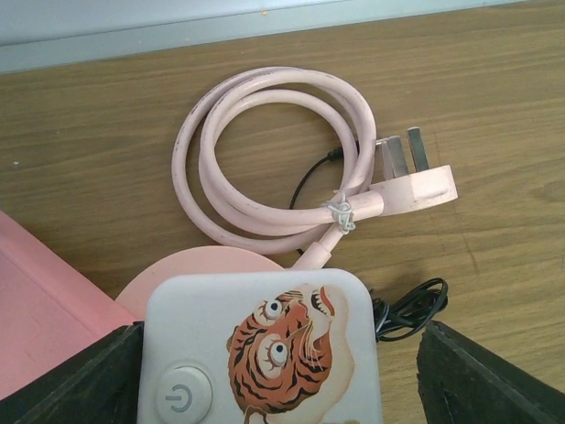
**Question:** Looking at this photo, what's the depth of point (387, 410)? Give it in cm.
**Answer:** 16.7 centimetres or so.

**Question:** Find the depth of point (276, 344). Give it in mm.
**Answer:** Roughly 80 millimetres.

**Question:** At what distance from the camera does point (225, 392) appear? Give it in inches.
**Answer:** About 3.1 inches.

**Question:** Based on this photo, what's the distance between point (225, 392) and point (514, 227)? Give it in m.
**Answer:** Approximately 0.182 metres.

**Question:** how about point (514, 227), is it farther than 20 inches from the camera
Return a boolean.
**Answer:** false

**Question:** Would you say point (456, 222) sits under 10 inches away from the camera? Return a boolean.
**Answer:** true

